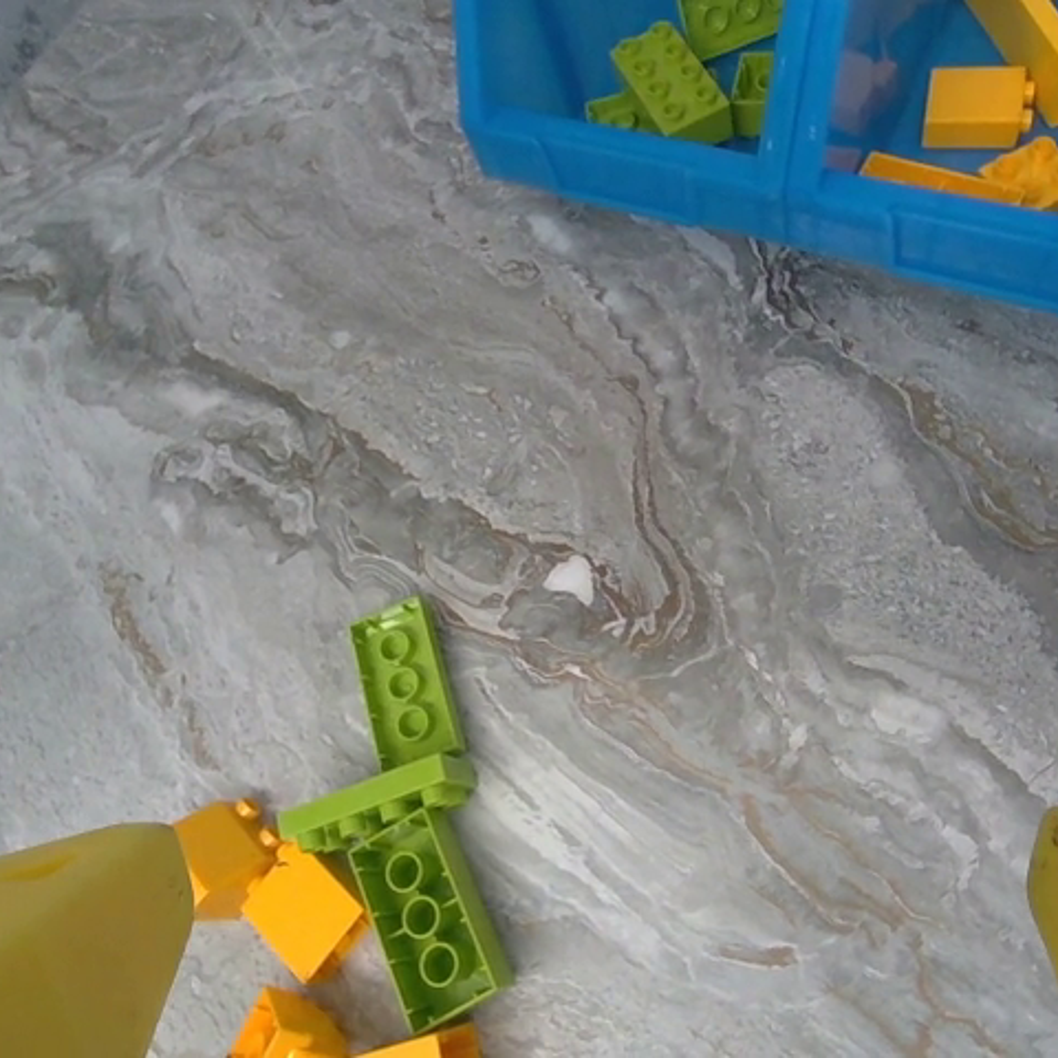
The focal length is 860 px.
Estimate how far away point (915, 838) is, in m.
0.279
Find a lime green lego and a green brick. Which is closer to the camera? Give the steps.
Lime green lego: at (393, 640), depth: about 34.1 cm
Green brick: at (329, 825), depth: about 29.8 cm
Compare the depths: 29.8 < 34.1
Closer: green brick
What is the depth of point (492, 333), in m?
0.400
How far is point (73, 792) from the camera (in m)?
0.358
